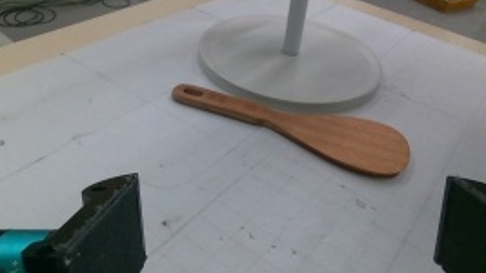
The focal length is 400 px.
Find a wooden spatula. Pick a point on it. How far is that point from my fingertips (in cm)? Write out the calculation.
Where the fingertips would meet: at (287, 200), depth ≈ 11.2 cm
Wooden spatula: at (357, 142), depth ≈ 34.4 cm
Ahead = object depth - fingertip depth = 34.4 - 11.2 = 23.2 cm
Right of the fingertips ≈ 8.4 cm
Down from the fingertips ≈ -3.6 cm
Distance = √(ahead² + right² + down²) = √(23.2² + 8.4² + (-3.6)²) = 24.9 cm
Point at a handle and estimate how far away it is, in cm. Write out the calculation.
Location: (199, 97)
Edges: (173, 89), (269, 117)
Apparent size = √((269 - 173)² + (117 - 89)²) = 100 px
Real size ≈ 9.6 cm
Distance = focal length · real size / apparent size = 400 · 9.6 / 100 = 38.4 cm
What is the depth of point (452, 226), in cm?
9.4
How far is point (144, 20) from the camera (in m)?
0.494
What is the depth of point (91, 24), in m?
0.472
